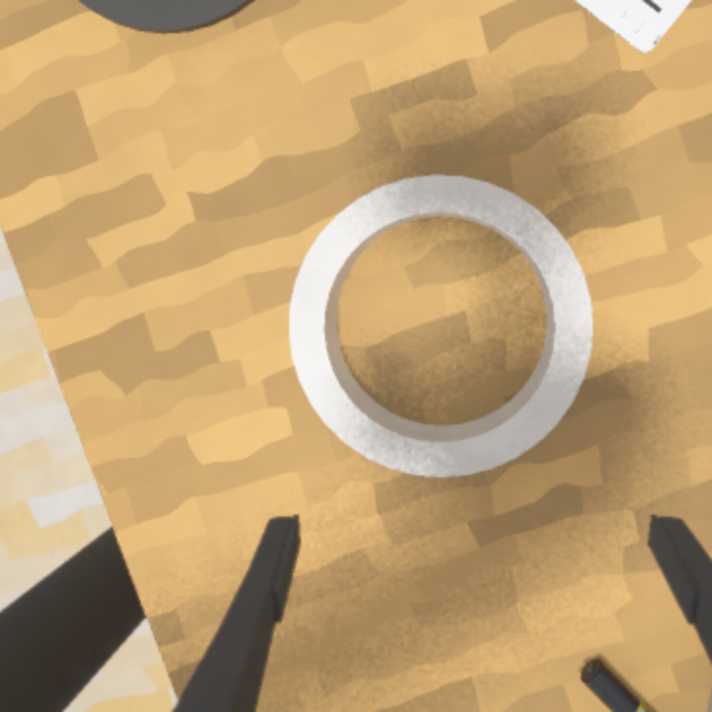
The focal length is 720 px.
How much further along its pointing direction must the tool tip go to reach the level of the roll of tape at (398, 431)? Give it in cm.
Looks like 11.1 centimeters.
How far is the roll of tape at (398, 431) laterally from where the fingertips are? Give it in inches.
Estimate: 0.6 inches left.
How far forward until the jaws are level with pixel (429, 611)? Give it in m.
It's 0.113 meters.
